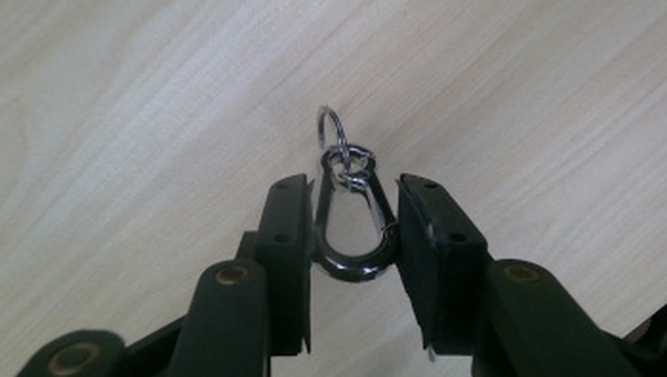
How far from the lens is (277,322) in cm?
7.7

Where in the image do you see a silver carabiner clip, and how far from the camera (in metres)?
(349, 227), 0.176 metres

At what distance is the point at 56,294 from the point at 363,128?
0.146 meters

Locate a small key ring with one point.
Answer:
[334,132]

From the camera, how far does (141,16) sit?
152 millimetres

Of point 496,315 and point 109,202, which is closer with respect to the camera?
point 496,315

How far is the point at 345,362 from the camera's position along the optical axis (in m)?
0.188

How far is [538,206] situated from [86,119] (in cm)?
19.1

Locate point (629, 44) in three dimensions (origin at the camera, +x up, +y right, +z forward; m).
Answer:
(0.060, 0.122, 0.174)

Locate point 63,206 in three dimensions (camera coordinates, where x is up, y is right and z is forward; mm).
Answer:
(-7, -109, 162)

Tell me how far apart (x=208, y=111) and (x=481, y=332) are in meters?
0.127

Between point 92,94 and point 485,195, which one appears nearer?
point 92,94

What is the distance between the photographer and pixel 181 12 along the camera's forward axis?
15.3cm

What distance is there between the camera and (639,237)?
7.53 inches

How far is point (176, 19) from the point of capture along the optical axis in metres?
0.153

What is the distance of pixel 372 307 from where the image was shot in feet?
0.605

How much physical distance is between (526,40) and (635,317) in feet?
0.453

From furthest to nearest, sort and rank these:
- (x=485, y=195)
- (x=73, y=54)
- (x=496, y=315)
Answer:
(x=485, y=195)
(x=73, y=54)
(x=496, y=315)

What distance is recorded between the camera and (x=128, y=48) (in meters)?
0.153
